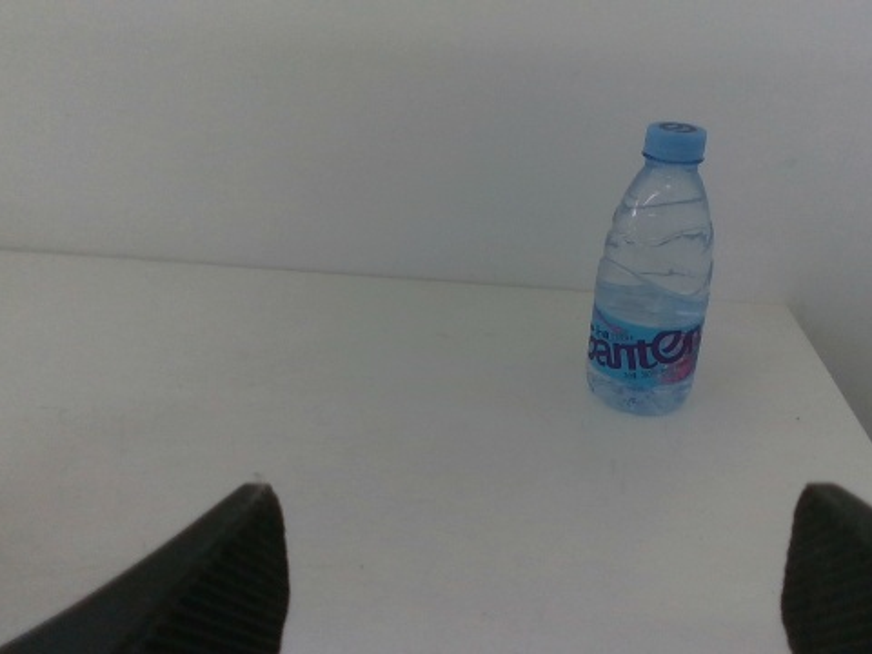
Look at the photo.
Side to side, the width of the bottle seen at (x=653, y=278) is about 6.1 centimeters.
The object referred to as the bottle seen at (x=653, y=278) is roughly 16.8 centimeters long.
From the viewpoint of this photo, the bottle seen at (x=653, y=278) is 44.7 centimeters away.
